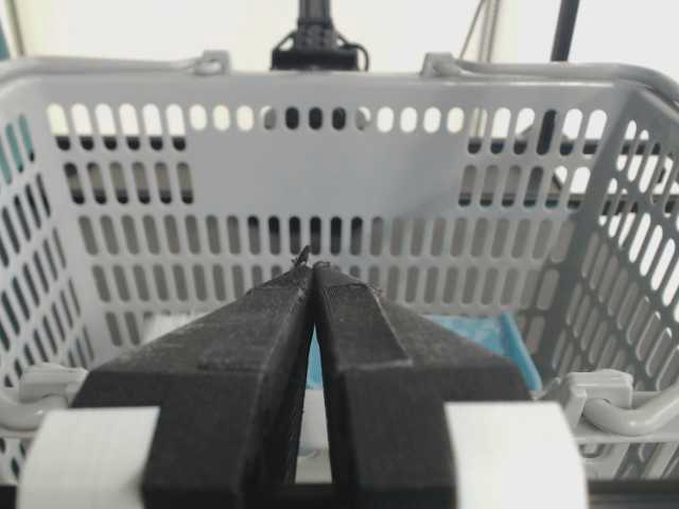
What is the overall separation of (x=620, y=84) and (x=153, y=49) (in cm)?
88.9

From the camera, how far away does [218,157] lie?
42.7 centimetres

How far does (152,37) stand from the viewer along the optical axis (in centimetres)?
110.5

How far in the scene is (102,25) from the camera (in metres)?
1.094

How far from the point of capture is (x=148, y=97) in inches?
15.55

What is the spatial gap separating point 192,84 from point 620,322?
30.6cm

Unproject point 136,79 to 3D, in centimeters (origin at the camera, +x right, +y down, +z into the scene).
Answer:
(-11.0, -9.9, 38.8)

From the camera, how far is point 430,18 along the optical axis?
3.676 feet

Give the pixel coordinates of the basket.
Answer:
[424, 180]

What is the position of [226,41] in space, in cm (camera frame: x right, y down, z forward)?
(-16.6, -34.3, 110.8)

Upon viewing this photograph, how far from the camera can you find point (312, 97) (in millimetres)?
396

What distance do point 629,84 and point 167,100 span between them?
0.889 feet

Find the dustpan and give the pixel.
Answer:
(477, 334)

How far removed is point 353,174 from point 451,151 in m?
0.064

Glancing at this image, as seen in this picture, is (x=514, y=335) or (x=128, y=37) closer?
(x=514, y=335)

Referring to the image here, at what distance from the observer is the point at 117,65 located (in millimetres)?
388

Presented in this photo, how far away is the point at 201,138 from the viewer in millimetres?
419
